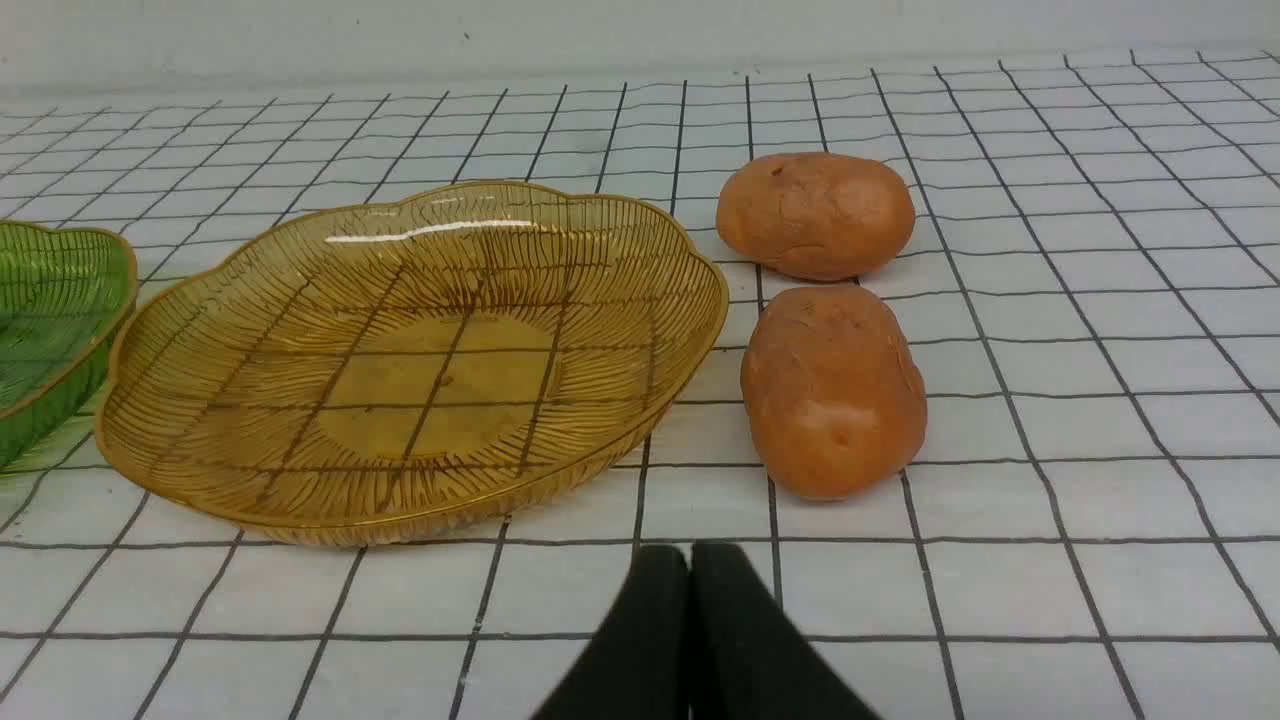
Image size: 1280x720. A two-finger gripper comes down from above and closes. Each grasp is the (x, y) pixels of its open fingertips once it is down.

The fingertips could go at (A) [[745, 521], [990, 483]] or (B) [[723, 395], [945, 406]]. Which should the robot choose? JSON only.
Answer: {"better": "B", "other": "slips"}

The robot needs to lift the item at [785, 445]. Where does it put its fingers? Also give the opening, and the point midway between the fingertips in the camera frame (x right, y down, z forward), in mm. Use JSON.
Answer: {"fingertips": [[715, 407], [950, 400]], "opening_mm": 84, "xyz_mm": [62, 10, 329]}

